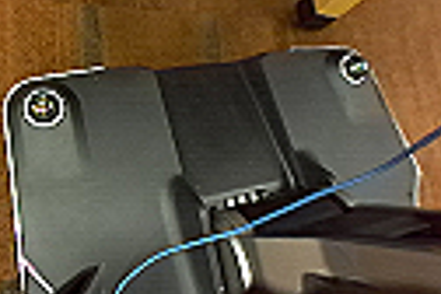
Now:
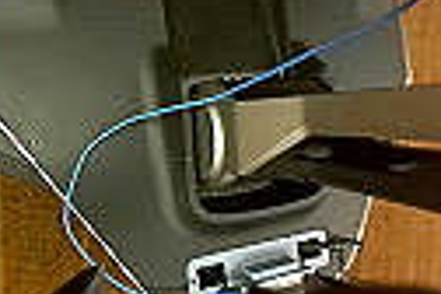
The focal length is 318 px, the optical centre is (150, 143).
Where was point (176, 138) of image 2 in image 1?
[203, 266]
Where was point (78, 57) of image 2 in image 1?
[103, 198]
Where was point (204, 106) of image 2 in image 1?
[227, 239]
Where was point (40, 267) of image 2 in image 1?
out of view
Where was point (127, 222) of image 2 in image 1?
out of view
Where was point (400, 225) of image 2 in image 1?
out of view
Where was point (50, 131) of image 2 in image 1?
hidden
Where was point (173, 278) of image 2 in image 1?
out of view
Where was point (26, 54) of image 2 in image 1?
[56, 201]
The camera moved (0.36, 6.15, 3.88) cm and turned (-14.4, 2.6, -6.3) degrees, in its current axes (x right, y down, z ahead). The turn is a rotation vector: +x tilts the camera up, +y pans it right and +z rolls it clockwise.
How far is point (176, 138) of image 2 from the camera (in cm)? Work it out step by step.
Same point in image 1: (203, 266)
Lens distortion: small
Corrected for the turn = (203, 266) rotated by (14.4, -2.6, 6.3) degrees = (177, 184)
Shift in y = 184 - 138 = 46 px
Pixels from centre = 184 - 143 = 41 px
Depth = (focal length * move down - pixels from centre * move ahead) / shift = (318 * 6.15 - 41 * 3.88) / 46 = (1955.7 - 159.08) / 46 = 1796.62 / 46 = 39.1 cm
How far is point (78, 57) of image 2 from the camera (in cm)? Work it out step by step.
Same point in image 1: (103, 198)
Lens distortion: small
Corrected for the turn = (103, 198) rotated by (14.4, -2.6, 6.3) degrees = (87, 111)
Shift in y = 111 - 57 = 54 px
Pixels from centre = 111 - 143 = -32 px
Depth = (focal length * move down - pixels from centre * move ahead) / shift = (318 * 6.15 - (-32) * 3.88) / 54 = (1955.7 - (-124.16)) / 54 = 2079.86 / 54 = 38.5 cm
